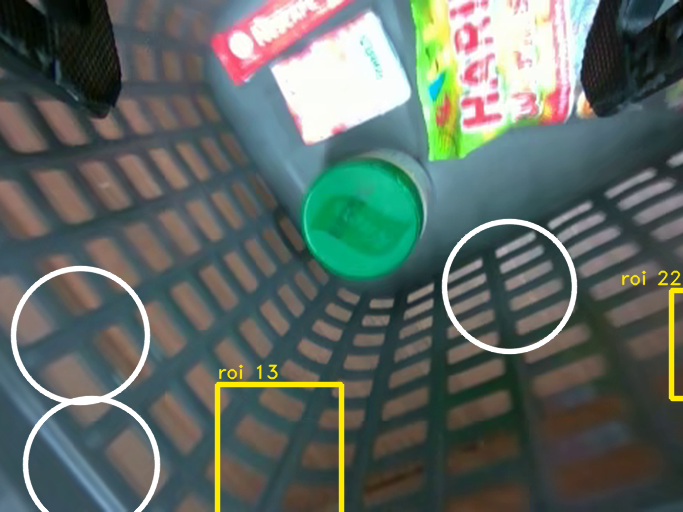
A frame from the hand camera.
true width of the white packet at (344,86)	7.6 cm
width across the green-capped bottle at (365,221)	6.7 cm
